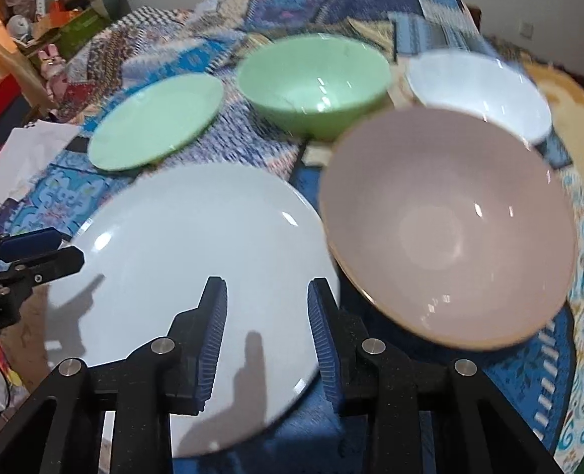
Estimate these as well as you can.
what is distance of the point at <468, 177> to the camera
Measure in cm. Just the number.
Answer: 18.6
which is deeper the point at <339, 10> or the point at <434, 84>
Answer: point at <339, 10>
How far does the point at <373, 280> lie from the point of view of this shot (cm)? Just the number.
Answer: 15.1
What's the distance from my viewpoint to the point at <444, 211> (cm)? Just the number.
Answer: 19.4
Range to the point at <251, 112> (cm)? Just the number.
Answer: 29.0
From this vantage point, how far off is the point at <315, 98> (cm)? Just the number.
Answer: 29.3
